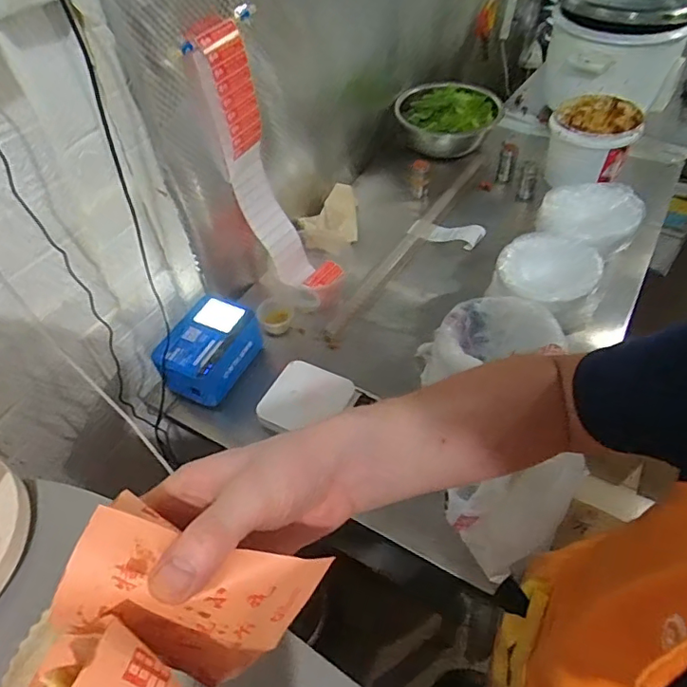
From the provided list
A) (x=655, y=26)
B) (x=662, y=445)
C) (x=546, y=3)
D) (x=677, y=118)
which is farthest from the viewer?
(x=546, y=3)

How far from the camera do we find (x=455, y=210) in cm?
114.2

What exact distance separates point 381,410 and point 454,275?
0.78m

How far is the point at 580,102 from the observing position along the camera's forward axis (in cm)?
104.5

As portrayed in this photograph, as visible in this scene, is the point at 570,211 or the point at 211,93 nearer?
the point at 211,93

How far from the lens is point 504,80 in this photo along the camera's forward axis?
167.1cm

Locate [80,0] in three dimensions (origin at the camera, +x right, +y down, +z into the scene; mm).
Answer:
(-296, -386, 596)

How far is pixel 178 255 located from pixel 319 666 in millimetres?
701

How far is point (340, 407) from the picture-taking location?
0.89 meters

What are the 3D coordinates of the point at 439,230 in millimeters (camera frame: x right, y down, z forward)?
(205, -241, 1127)

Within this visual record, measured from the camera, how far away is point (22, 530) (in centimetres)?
51.7

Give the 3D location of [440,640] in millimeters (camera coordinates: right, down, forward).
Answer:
(242, 737, 1315)

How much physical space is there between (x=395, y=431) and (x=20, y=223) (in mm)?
584

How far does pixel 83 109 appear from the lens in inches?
26.36

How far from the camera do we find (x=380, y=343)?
39.18 inches

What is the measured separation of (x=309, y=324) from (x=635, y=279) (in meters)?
0.87

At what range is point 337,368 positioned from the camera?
1.02 meters

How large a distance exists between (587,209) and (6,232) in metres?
0.91

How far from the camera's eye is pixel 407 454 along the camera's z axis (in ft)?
1.13

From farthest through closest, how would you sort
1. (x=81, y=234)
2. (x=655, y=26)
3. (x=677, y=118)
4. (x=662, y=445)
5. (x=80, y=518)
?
(x=677, y=118), (x=655, y=26), (x=81, y=234), (x=80, y=518), (x=662, y=445)

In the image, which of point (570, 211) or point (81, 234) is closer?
point (81, 234)

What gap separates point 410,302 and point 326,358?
7.84 inches

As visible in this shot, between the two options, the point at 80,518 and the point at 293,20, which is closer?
the point at 80,518
